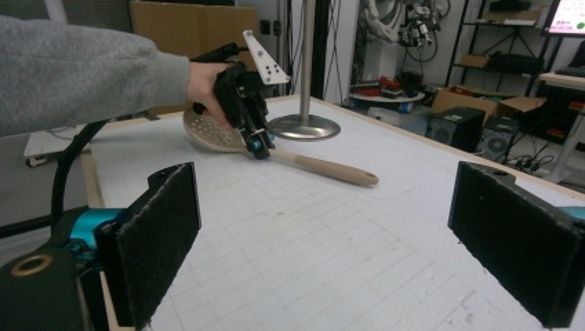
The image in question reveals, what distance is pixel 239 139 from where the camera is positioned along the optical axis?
0.50 meters

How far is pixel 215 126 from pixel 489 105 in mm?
2398

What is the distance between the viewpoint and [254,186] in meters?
0.40

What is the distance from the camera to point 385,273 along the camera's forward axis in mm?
268

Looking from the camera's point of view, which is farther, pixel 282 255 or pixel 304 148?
pixel 304 148

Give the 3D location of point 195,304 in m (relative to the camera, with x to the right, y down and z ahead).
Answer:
(-0.076, 0.109, 0.236)

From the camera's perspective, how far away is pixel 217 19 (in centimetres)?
206.5

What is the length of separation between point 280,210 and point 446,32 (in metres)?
3.89

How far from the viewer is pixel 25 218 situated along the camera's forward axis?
4.909 feet

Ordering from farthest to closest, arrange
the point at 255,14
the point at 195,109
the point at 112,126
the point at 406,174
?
the point at 255,14 → the point at 112,126 → the point at 195,109 → the point at 406,174

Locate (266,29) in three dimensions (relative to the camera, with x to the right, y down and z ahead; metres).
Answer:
(-0.193, -1.070, 2.338)

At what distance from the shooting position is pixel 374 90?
314.6 cm

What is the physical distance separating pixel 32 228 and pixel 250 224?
1.58m

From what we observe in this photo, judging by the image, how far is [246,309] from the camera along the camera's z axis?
0.763 feet

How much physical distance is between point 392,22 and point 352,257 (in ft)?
11.14

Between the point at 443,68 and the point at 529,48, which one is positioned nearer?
the point at 529,48

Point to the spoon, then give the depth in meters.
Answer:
(304, 162), 0.436 meters

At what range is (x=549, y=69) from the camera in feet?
8.02
